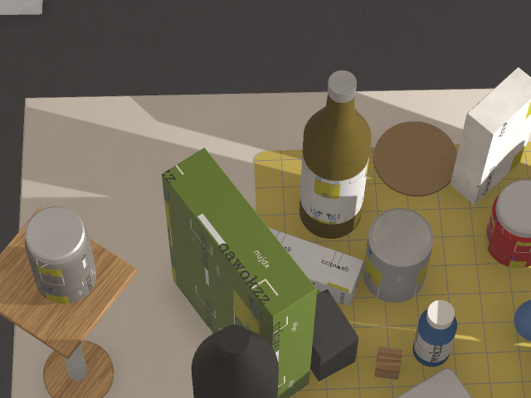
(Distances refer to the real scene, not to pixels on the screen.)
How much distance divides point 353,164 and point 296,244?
15.6 centimetres

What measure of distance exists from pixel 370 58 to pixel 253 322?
1534 mm

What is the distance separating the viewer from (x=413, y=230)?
1.831m

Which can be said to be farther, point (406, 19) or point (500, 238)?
point (406, 19)

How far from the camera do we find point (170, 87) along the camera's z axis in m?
3.119

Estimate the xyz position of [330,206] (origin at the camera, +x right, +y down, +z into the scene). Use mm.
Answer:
(76, 8, 1870)

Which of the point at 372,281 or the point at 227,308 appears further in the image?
the point at 372,281

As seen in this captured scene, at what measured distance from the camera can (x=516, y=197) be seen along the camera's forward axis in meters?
1.866

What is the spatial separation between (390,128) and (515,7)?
1.278 metres

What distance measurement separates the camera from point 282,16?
10.486 ft

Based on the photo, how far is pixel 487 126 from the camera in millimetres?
1818

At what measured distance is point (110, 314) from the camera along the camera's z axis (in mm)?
1901

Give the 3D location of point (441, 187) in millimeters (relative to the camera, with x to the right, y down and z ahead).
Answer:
(216, -14, 1975)

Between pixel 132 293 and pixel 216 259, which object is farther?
pixel 132 293

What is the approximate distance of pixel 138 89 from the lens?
311.6 cm

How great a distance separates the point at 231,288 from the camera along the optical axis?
1687 millimetres

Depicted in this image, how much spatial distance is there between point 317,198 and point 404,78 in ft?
4.287

